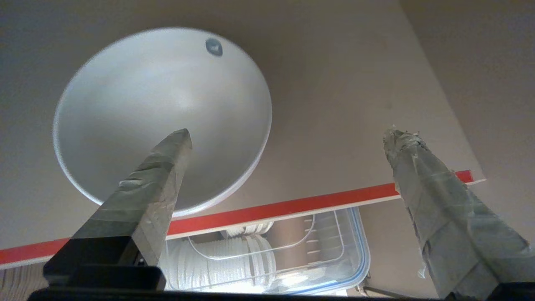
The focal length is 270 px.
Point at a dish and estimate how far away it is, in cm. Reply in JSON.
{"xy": [158, 108], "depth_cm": 20.4}
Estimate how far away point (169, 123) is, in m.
0.205
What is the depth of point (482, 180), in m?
0.202
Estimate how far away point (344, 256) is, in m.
0.361
